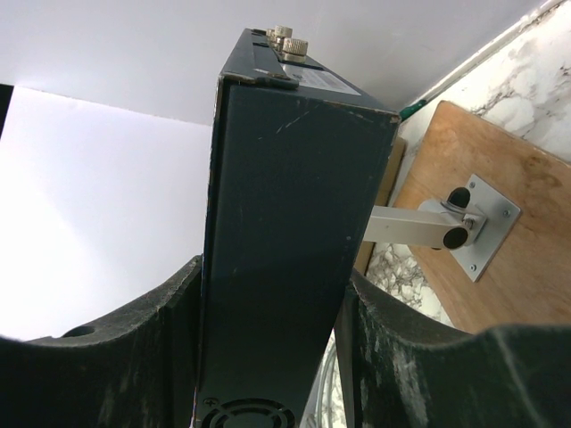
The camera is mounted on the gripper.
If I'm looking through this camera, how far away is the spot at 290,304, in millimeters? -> 106 millimeters
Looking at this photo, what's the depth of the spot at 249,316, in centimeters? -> 10.7 centimeters
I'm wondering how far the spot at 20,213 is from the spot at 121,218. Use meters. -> 0.240 meters
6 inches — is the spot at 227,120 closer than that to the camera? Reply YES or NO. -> YES
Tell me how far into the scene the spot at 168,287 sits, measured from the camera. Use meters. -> 0.107 meters
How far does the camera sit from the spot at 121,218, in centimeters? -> 91.5 centimeters
